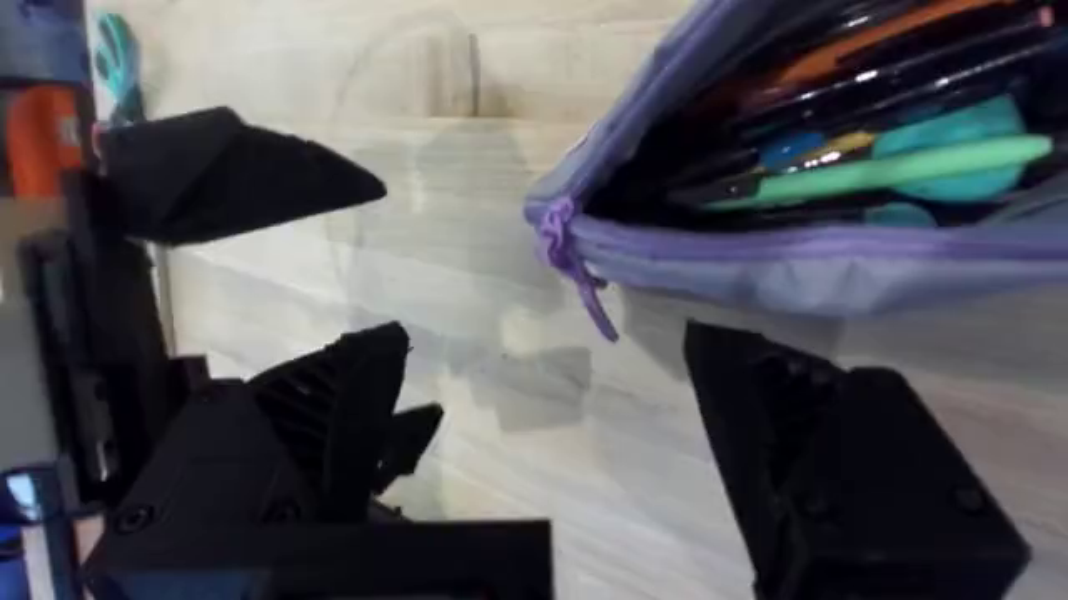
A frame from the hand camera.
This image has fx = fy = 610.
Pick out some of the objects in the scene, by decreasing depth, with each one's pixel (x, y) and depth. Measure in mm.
teal scissors: [117, 54]; 613 mm
orange pencil: [823, 60]; 215 mm
light green pen: [968, 157]; 190 mm
purple pencil case: [835, 270]; 174 mm

